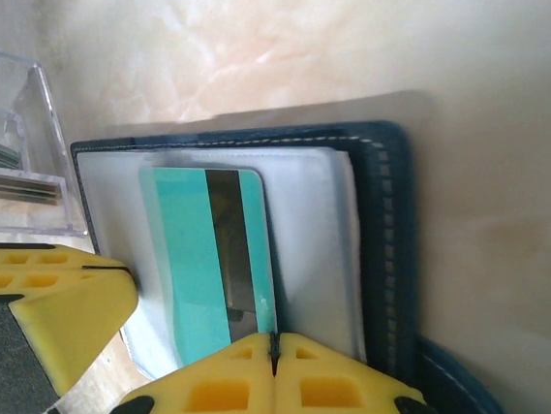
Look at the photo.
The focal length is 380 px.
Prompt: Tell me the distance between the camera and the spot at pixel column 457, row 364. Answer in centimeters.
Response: 7.0cm

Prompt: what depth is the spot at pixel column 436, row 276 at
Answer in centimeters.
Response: 6.9cm

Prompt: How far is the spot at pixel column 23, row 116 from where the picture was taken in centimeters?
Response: 19.4cm

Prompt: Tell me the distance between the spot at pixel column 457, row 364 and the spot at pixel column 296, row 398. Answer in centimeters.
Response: 3.1cm

